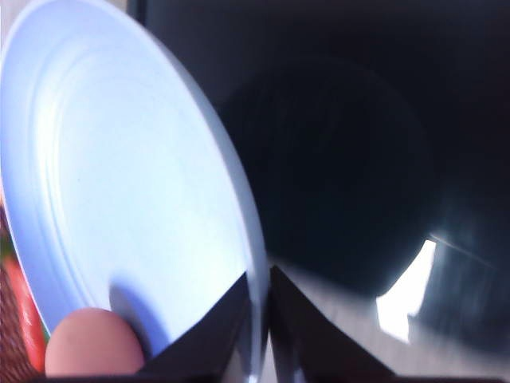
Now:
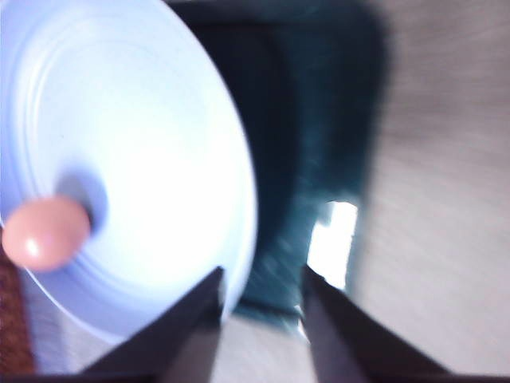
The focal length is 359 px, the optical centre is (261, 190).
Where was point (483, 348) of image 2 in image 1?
out of view
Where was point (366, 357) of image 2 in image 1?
on the gripper
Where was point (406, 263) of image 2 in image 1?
out of view
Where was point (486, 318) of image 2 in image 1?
out of view
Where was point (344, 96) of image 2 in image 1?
out of view
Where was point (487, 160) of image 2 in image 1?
out of view
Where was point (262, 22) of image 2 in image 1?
out of view
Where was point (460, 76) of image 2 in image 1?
out of view
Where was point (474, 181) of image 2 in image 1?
out of view
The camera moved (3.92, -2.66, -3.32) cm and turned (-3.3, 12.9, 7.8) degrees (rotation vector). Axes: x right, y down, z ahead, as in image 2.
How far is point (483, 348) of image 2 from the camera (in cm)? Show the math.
Match in image 1: out of view, so can't triangulate
Estimated depth ≈ 17.0 cm
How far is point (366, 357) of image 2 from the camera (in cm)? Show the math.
Match in image 1: it moves with the camera, so can't triangulate
Estimated depth ≈ 7.1 cm
